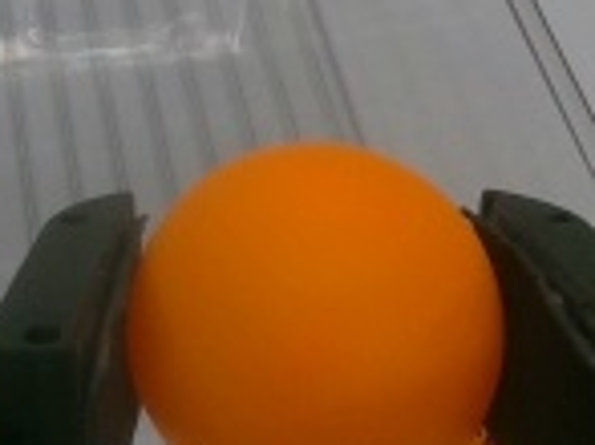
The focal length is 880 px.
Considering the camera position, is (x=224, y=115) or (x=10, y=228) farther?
(x=224, y=115)

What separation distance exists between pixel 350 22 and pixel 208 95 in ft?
0.143

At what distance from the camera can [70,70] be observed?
20.5 centimetres

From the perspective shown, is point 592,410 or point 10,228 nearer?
point 592,410

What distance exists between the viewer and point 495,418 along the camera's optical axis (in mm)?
91

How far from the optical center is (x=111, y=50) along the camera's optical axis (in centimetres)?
20.9

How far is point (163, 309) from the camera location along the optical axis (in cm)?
8.7

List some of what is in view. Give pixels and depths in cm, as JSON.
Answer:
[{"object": "orange ball", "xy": [317, 333], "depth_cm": 7.9}]

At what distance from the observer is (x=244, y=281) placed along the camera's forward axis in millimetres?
81

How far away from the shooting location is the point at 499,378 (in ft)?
0.296

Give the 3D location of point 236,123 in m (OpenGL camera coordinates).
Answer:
(-0.015, 0.023, -0.205)

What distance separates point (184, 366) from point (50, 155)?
0.399 feet

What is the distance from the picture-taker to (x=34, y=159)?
0.193 metres

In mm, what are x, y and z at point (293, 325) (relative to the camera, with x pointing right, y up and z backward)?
(-1, -9, -79)

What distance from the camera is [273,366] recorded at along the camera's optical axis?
80mm

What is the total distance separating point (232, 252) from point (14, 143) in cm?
12.7

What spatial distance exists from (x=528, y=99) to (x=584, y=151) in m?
0.019
